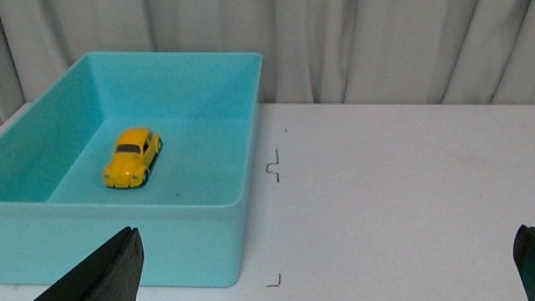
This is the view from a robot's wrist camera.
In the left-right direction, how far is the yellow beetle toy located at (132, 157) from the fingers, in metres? left 0.173 m
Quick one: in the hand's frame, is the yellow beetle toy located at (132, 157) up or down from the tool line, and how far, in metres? down 0.212 m
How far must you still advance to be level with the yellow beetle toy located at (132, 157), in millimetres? 356 mm
